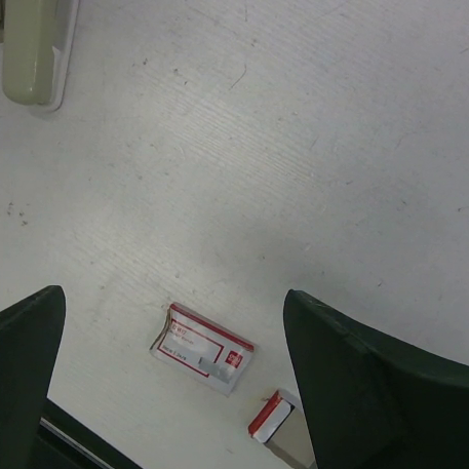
The lateral move that lines the hand up with the red-and-white box at (x=194, y=344) is 12 mm to the right.
Depth-wise, along the approach, the red-and-white box at (x=194, y=344) lies in front of the fingers by 51 mm.
